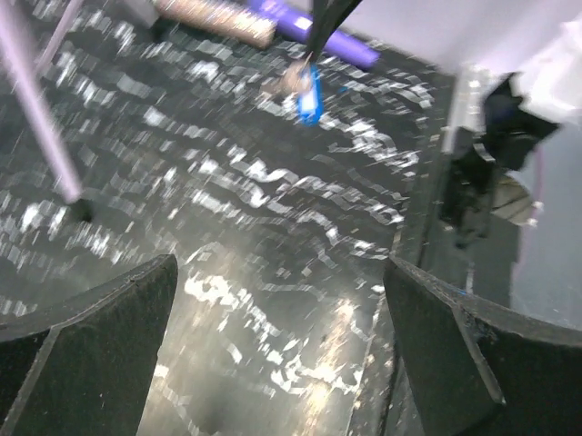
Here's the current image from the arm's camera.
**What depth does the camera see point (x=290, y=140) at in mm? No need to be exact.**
498 mm.

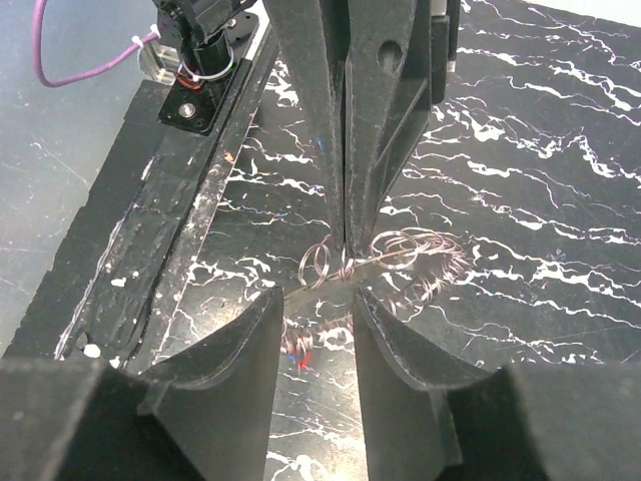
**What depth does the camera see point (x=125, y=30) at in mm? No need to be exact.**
539 mm.

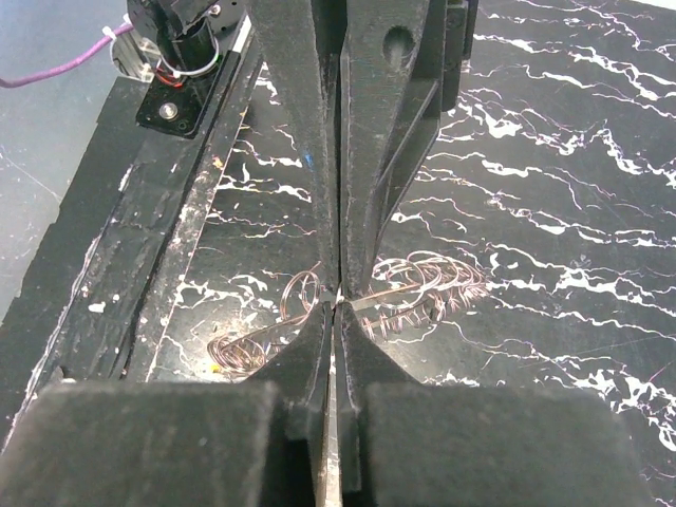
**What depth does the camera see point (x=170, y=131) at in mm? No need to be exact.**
459 mm.

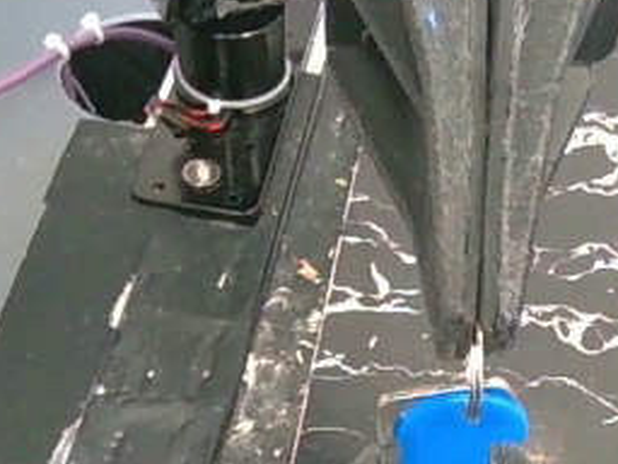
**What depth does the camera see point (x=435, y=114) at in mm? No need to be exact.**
142 mm.

